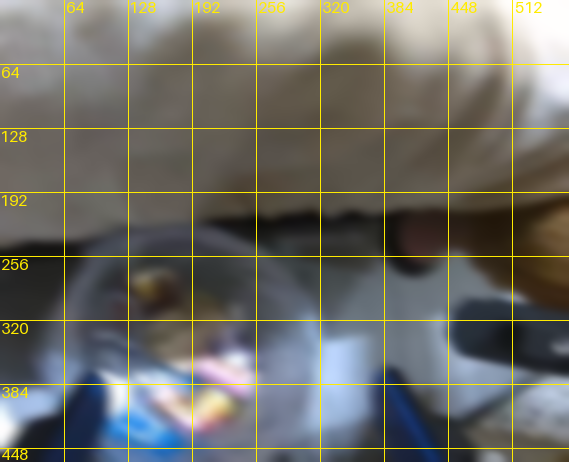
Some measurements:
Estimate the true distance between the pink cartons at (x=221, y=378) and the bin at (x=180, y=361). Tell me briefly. Best guess: 0.050 m.
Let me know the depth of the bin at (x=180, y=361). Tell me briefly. 0.445 m, roughly.
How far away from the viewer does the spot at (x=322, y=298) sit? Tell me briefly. About 0.581 m.
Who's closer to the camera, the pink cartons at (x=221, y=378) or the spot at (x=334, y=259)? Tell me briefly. Pretty sure it's the pink cartons at (x=221, y=378).
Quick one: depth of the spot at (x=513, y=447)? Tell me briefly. 0.400 m, roughly.
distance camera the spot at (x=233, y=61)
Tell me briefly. Around 0.098 m.
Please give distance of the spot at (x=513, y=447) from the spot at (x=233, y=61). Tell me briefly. It's about 0.506 m.
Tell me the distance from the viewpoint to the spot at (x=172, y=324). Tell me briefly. Somewhere near 0.455 m.
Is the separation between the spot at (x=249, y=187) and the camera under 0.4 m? Yes.
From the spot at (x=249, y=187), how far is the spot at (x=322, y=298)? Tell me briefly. About 0.426 m apart.
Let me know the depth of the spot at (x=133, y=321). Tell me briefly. I'd estimate 0.444 m.
